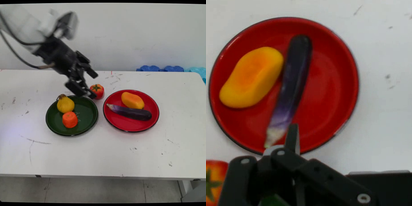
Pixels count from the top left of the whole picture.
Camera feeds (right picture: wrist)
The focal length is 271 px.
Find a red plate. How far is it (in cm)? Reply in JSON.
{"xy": [327, 93], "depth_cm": 44.7}
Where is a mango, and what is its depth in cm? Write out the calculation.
Pixel: (251, 77)
Opposite edges: (234, 107), (272, 47)
Apparent size = √((272 - 234)² + (107 - 47)²) = 71 px
Real size ≈ 11.3 cm
Depth = focal length × real size / apparent size = 271 × 11.3 / 71 = 43.1 cm
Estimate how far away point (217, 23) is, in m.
0.518
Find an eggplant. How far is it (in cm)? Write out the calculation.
Pixel: (290, 89)
Opposite edges: (277, 141), (305, 35)
Apparent size = √((305 - 277)² + (141 - 35)²) = 110 px
Real size ≈ 17.8 cm
Depth = focal length × real size / apparent size = 271 × 17.8 / 110 = 43.9 cm
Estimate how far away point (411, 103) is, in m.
0.436
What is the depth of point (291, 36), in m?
0.479
